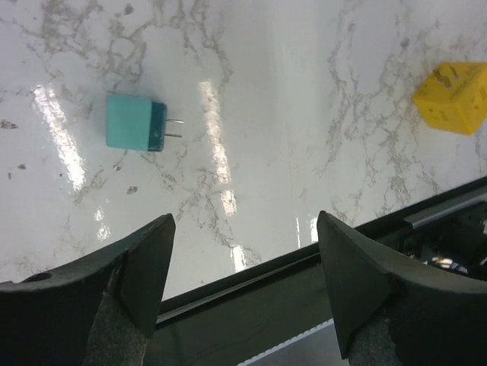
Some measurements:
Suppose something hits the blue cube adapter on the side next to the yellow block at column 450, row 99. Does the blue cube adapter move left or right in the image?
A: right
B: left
B
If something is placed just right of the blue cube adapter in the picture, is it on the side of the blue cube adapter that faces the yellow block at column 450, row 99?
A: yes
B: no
A
